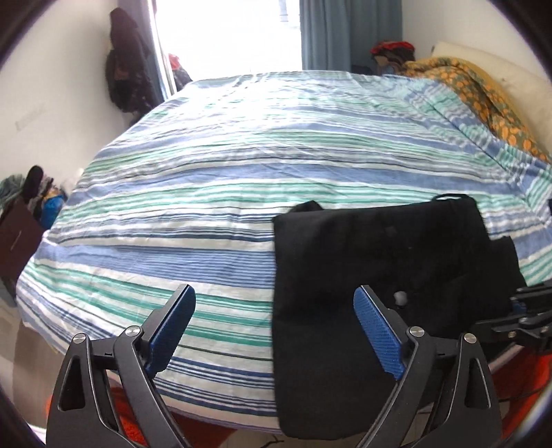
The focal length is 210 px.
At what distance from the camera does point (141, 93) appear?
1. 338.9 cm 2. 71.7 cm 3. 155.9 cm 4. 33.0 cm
3
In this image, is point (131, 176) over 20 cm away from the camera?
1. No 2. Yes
2
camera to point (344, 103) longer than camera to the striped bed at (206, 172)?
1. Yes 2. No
1
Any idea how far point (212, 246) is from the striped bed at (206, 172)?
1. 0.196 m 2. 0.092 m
1
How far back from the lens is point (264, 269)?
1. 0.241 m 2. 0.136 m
1
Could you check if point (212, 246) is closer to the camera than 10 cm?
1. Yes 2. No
2
